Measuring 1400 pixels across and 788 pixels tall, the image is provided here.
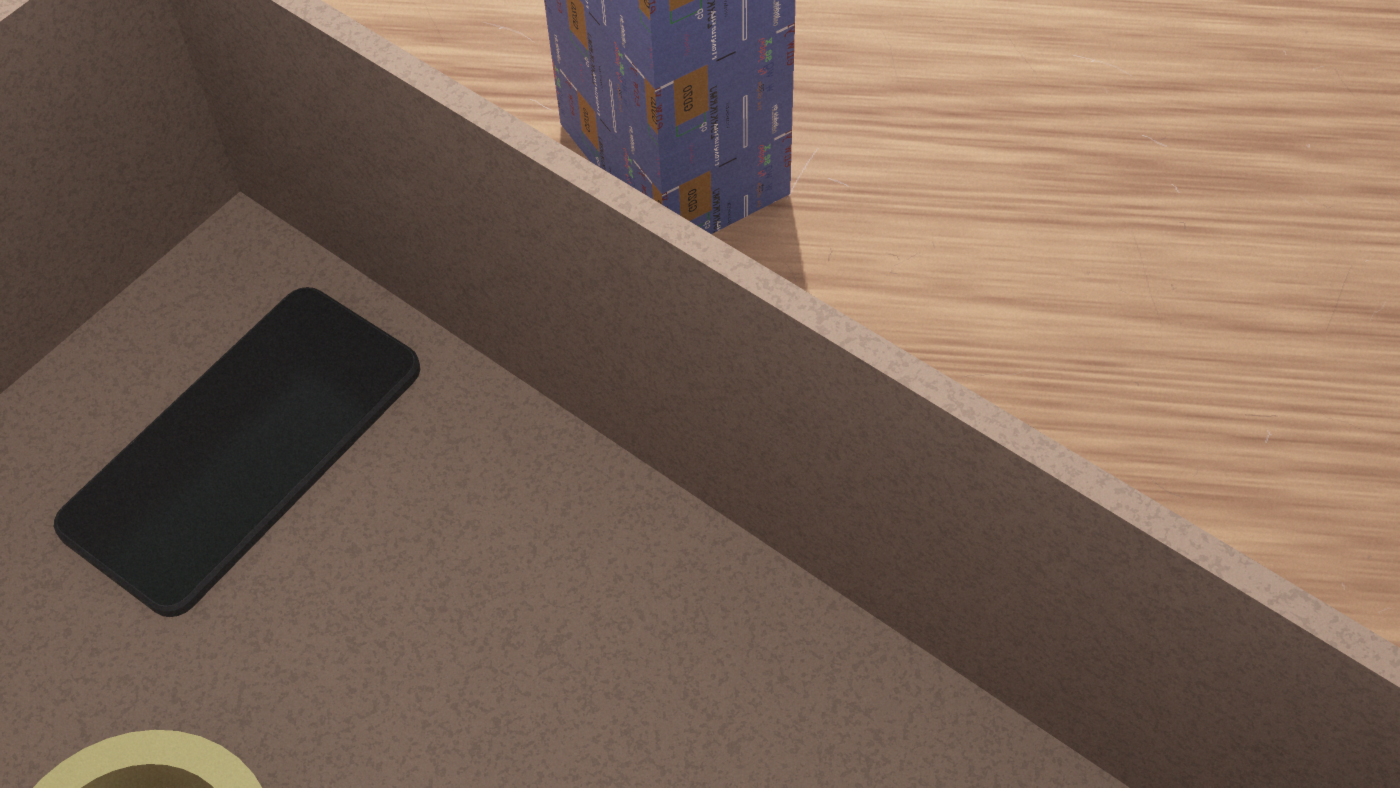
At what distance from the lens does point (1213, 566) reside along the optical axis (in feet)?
1.757

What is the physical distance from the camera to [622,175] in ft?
2.687

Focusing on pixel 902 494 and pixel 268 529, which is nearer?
pixel 902 494

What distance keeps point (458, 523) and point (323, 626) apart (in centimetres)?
6.9

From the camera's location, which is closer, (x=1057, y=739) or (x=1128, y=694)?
(x=1128, y=694)

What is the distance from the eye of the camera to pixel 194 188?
81.8 cm

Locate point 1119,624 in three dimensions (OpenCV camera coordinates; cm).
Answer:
(14.0, 7.7, 59.1)

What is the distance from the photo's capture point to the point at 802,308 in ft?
1.944

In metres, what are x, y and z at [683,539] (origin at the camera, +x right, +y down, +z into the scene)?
(-0.007, 0.060, 0.735)

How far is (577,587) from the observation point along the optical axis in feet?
2.376

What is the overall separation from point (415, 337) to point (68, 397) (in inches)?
6.05

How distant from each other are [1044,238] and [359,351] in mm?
316

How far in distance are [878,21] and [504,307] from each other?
282 millimetres

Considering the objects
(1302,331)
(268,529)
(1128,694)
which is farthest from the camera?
(1302,331)

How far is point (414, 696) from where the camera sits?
2.294 feet

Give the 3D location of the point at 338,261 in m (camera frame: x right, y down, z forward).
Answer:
(-0.167, -0.061, 0.821)

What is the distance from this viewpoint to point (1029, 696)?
67.3 cm

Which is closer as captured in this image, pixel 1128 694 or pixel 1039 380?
pixel 1128 694

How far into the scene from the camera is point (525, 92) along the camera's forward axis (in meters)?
0.880

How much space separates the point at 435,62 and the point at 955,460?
16.57 inches

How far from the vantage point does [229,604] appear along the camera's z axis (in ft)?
2.374

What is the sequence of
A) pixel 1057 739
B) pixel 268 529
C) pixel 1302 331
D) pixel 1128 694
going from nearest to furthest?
pixel 1128 694
pixel 1057 739
pixel 268 529
pixel 1302 331

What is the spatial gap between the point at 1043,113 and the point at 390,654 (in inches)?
16.06
